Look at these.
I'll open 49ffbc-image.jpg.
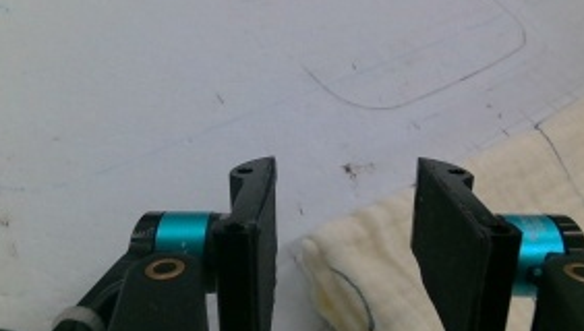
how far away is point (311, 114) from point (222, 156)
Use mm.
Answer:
The Euclidean distance from point (222, 156) to point (311, 114) measures 42 millimetres.
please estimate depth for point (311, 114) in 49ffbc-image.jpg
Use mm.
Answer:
Point (311, 114) in 49ffbc-image.jpg appears at a camera distance of 184 millimetres.
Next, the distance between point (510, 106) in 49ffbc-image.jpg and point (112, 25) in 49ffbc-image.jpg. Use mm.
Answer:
The 3D distance between point (510, 106) in 49ffbc-image.jpg and point (112, 25) in 49ffbc-image.jpg comes to 183 millimetres.
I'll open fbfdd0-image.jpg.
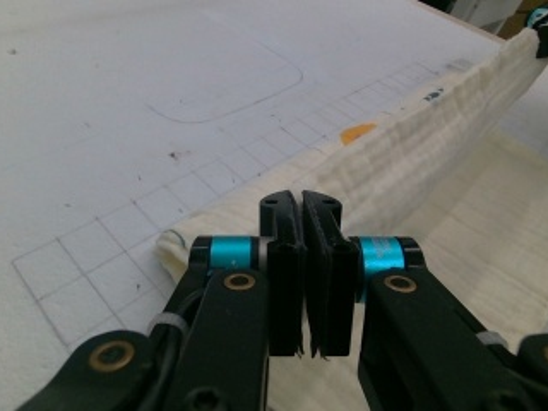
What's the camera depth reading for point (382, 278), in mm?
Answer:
The image puts point (382, 278) at a depth of 73 millimetres.
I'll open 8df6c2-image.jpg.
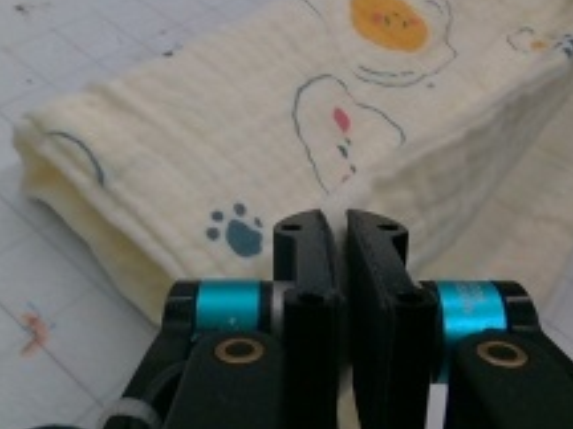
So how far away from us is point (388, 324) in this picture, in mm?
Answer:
In this image, the depth of point (388, 324) is roughly 77 millimetres.
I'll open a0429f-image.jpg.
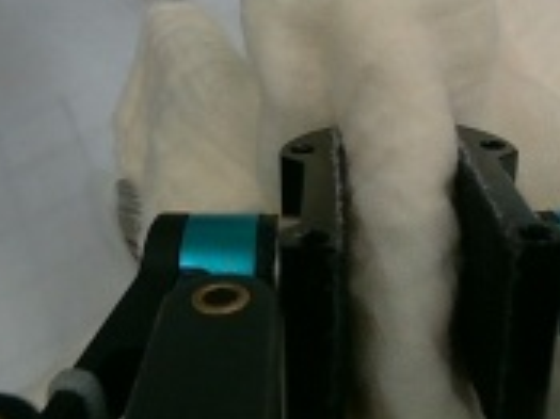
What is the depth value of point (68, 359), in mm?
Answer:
From where the picture was taken, point (68, 359) is about 175 millimetres away.
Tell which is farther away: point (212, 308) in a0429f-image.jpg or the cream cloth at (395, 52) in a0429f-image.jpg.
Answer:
Of point (212, 308) in a0429f-image.jpg and the cream cloth at (395, 52) in a0429f-image.jpg, the one sitting further away is the cream cloth at (395, 52) in a0429f-image.jpg.
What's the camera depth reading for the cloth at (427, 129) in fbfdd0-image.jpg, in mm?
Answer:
The camera sees the cloth at (427, 129) in fbfdd0-image.jpg at a depth of 207 millimetres.
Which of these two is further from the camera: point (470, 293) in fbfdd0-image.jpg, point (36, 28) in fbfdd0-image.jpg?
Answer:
When point (470, 293) in fbfdd0-image.jpg and point (36, 28) in fbfdd0-image.jpg are compared by camera distance, the farther is point (36, 28) in fbfdd0-image.jpg.
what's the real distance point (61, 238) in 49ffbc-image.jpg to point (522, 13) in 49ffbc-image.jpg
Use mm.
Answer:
The actual distance between point (61, 238) in 49ffbc-image.jpg and point (522, 13) in 49ffbc-image.jpg is close to 270 millimetres.
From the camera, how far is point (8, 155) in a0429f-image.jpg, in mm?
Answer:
Along the camera's viewing axis, point (8, 155) in a0429f-image.jpg is 213 millimetres out.
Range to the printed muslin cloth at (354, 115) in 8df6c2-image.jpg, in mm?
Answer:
From where the picture was taken, the printed muslin cloth at (354, 115) in 8df6c2-image.jpg is about 197 millimetres away.
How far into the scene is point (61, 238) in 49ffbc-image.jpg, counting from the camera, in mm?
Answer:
Point (61, 238) in 49ffbc-image.jpg is at a depth of 134 millimetres.
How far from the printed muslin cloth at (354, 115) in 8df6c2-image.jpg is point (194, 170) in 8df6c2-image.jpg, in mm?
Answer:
Straight-line distance, point (194, 170) in 8df6c2-image.jpg to the printed muslin cloth at (354, 115) in 8df6c2-image.jpg: 67 millimetres.
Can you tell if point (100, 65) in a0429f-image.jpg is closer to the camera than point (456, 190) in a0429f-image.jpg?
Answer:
nope
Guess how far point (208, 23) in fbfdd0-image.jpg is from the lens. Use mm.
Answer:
The image puts point (208, 23) in fbfdd0-image.jpg at a depth of 358 millimetres.
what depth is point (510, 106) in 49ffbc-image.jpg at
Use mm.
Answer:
The range from the camera to point (510, 106) in 49ffbc-image.jpg is 212 millimetres.
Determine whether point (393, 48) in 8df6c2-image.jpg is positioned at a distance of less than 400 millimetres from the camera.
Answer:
yep
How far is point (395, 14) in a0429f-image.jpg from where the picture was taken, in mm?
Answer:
The z-distance from the camera to point (395, 14) in a0429f-image.jpg is 110 millimetres.
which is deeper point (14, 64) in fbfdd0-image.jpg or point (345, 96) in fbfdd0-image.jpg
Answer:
For point (14, 64) in fbfdd0-image.jpg versus point (345, 96) in fbfdd0-image.jpg, the deeper object is point (345, 96) in fbfdd0-image.jpg.
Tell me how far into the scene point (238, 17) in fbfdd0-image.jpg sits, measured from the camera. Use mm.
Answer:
Point (238, 17) in fbfdd0-image.jpg has a depth from the camera of 382 millimetres.
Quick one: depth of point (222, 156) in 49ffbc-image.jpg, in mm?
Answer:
Point (222, 156) in 49ffbc-image.jpg sits 163 millimetres from the camera.
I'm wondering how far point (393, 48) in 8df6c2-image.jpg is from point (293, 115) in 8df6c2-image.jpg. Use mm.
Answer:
The segment joining point (293, 115) in 8df6c2-image.jpg and point (393, 48) in 8df6c2-image.jpg has a length of 64 millimetres.
